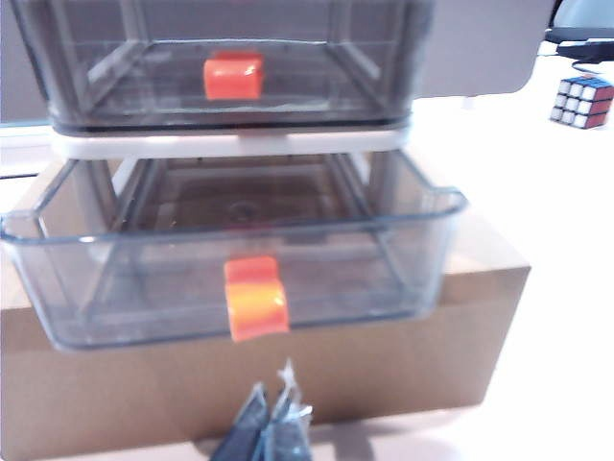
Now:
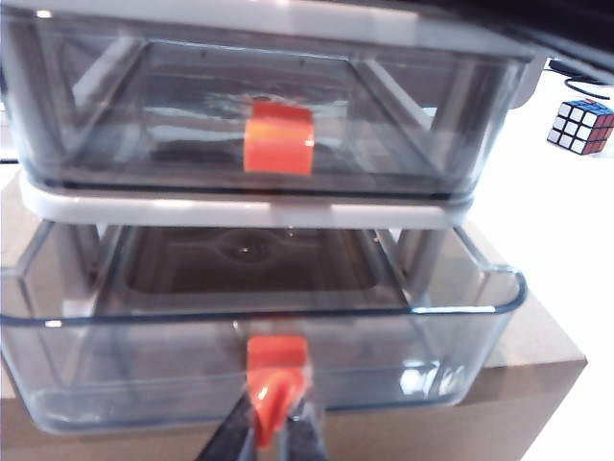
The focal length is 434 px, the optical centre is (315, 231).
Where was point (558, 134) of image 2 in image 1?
[560, 112]
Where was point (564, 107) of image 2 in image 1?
[563, 84]
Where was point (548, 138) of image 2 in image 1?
[550, 117]
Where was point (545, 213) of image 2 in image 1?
[544, 182]
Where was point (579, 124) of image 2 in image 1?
[579, 99]
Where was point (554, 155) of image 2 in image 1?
[553, 129]
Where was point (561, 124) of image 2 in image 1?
[562, 101]
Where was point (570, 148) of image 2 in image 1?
[572, 124]
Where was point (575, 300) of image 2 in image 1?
[570, 253]
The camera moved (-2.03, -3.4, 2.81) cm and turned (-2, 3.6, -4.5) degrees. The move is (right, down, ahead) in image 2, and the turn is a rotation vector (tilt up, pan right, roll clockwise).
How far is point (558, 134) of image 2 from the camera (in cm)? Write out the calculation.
In image 1: (560, 112)
Lens distortion: small
Corrected for the turn = (560, 112) rotated by (2, -3.6, 4.5) degrees = (536, 118)
Disparity in x = 536 - 558 = -22 px
Pixels from centre = 536 - 315 = 221 px
Depth = (focal length · move right - pixels from centre · move ahead) / disparity = (434 · (-2.03) - 221 · 2.81) / (-22) = (-881.02 - 621.01) / (-22) = -1502.03 / (-22) = 68.3 cm
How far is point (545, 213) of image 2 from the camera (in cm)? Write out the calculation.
In image 1: (544, 182)
Lens distortion: small
Corrected for the turn = (544, 182) rotated by (2, -3.6, 4.5) degrees = (515, 185)
Disparity in x = 515 - 545 = -30 px
Pixels from centre = 515 - 315 = 200 px
Depth = (focal length · move right - pixels from centre · move ahead) / disparity = (434 · (-2.03) - 200 · 2.81) / (-30) = (-881.02 - 562) / (-30) = -1443.02 / (-30) = 48.1 cm
